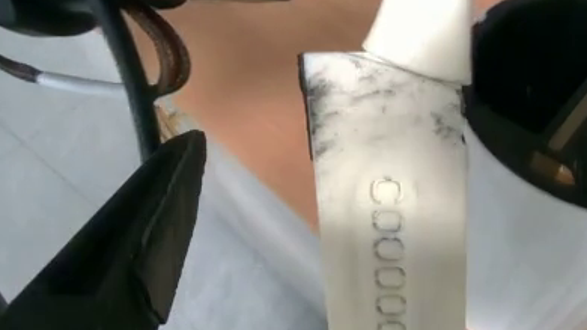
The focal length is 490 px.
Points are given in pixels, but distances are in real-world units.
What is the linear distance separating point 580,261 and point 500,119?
0.08 meters

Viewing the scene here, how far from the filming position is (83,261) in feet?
0.29

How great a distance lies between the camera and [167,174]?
113 mm

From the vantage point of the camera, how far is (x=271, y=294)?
50.60 inches

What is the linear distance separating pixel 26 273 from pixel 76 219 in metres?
0.17

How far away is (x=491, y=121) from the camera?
0.714 feet

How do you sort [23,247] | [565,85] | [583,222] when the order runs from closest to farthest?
[583,222] < [565,85] < [23,247]

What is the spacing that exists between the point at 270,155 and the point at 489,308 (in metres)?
0.26

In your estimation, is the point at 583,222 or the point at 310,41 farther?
the point at 310,41

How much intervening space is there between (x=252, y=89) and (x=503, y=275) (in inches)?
13.98

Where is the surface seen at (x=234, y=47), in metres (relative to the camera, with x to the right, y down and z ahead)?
(-0.068, -0.138, 0.587)

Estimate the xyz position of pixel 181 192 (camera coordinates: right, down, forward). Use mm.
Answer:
(-25, 6, 115)

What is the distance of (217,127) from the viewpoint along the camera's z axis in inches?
20.46

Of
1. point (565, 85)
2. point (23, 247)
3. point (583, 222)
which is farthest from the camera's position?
point (23, 247)

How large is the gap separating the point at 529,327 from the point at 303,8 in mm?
445

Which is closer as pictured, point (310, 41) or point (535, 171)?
point (535, 171)

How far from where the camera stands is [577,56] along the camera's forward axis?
0.25 meters

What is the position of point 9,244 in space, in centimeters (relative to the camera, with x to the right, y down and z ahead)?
(-69.4, 19.7, 129.8)

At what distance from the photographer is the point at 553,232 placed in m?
0.20

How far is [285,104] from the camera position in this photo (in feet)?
1.69

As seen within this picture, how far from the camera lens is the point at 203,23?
2.054 feet

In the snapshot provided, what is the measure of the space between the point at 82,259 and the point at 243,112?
44.1 cm
